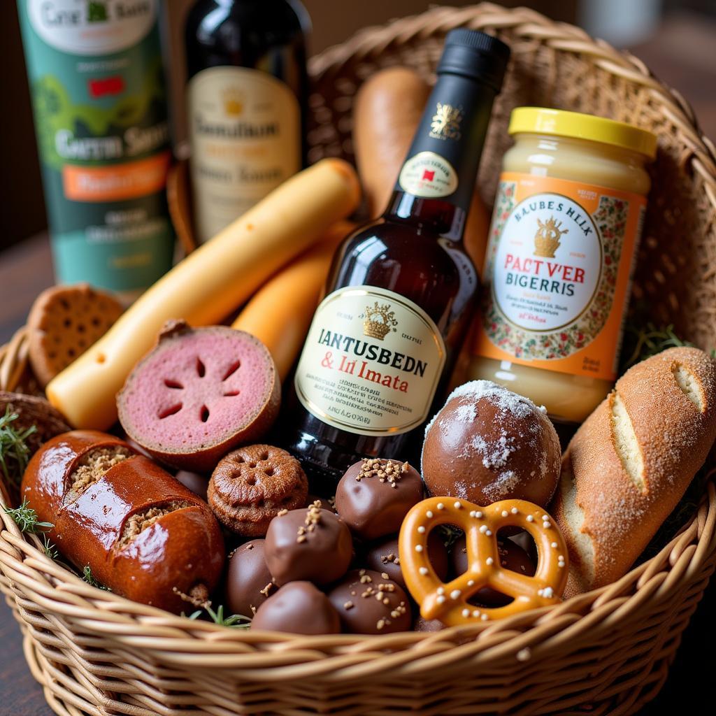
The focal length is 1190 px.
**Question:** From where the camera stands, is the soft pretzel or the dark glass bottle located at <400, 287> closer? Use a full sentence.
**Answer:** Of the soft pretzel and the dark glass bottle located at <400, 287>, the one in front from the camera's view is the soft pretzel.

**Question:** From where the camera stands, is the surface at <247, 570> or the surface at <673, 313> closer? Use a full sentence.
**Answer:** Of the surface at <247, 570> and the surface at <673, 313>, the one in front from the camera's view is the surface at <247, 570>.

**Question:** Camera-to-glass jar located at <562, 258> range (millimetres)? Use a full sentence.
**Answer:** The image puts the glass jar located at <562, 258> at a depth of 552mm.

